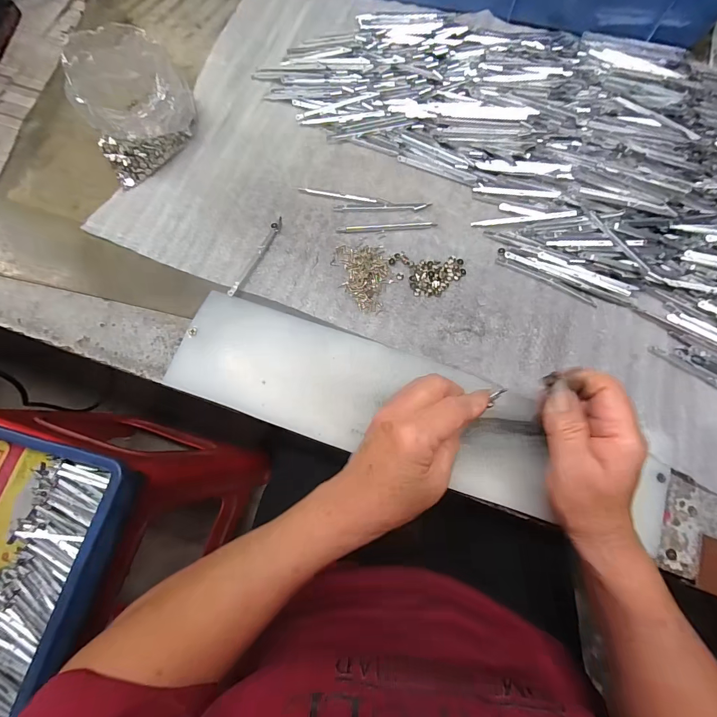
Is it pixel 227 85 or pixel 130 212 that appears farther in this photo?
pixel 227 85

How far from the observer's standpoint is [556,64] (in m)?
0.381

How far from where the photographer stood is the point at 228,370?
0.321 m

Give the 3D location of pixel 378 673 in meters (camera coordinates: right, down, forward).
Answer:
(0.012, 0.184, 0.224)

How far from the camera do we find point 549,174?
13.77 inches

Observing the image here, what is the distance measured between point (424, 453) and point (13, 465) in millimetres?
528

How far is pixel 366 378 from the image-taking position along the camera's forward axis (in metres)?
0.322

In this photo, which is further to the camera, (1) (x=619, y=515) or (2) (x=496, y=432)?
(2) (x=496, y=432)

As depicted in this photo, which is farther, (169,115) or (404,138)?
(404,138)

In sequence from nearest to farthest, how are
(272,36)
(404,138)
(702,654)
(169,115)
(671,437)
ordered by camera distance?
1. (702,654)
2. (671,437)
3. (169,115)
4. (404,138)
5. (272,36)

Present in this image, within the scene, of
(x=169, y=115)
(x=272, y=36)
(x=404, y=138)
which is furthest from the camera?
(x=272, y=36)

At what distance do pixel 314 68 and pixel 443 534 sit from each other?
0.509 metres

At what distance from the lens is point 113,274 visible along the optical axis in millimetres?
357

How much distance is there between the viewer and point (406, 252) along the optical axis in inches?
14.15

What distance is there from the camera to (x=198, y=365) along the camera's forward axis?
323 millimetres

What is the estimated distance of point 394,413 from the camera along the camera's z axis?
234 millimetres

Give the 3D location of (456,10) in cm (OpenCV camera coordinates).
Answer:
(10.9, -38.8, 42.7)

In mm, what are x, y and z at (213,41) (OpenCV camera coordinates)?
(-160, -351, 424)

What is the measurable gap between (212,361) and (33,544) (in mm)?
315

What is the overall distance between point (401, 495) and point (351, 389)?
112mm

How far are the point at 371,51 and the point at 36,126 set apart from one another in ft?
1.170

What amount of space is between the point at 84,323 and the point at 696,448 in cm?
52.5

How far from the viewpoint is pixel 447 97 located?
37.9 centimetres
